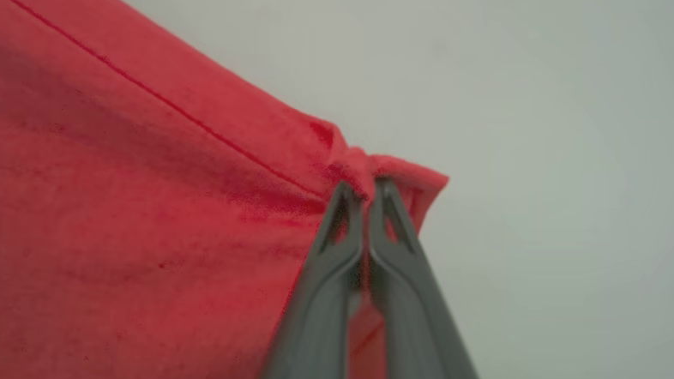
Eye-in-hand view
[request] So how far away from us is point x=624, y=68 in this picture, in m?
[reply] 0.287 m.
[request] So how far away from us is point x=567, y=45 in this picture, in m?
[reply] 0.288 m.
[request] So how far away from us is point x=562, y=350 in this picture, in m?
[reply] 0.413 m.
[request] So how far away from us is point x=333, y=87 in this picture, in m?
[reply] 0.328 m.
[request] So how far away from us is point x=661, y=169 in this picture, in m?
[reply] 0.320 m.
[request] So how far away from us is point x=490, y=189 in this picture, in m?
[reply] 0.352 m.
